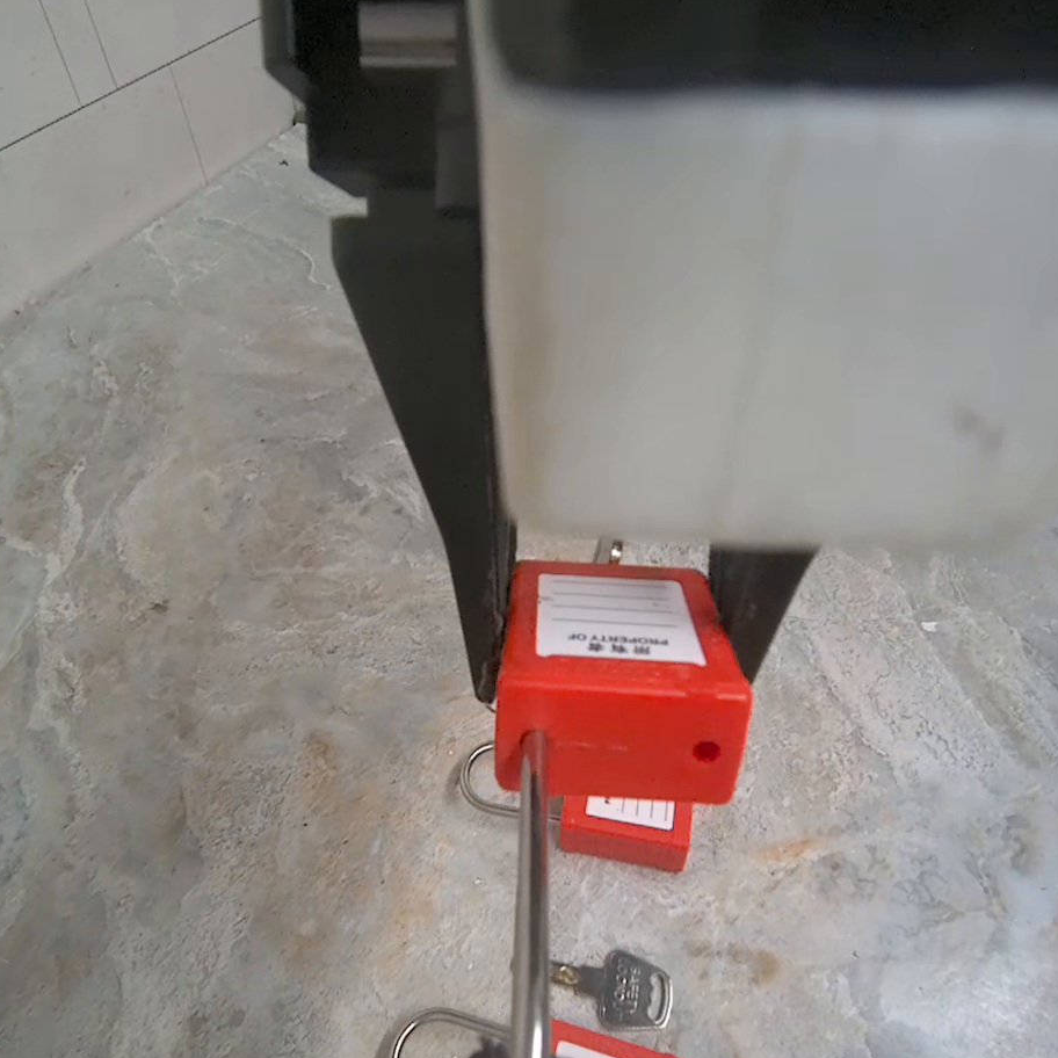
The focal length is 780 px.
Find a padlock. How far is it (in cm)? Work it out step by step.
Position in the image: (617, 667)
Opposite edges: (499, 676), (750, 688)
Span in the image = √((750 - 499)² + (688 - 676)²) = 251 px
True span ≈ 3.6 cm
Distance = focal length × true span / span in the image = 780 × 3.6 / 251 = 11.2 cm
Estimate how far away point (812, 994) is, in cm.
25.5
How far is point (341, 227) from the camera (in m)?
0.10
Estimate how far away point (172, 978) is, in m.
0.27
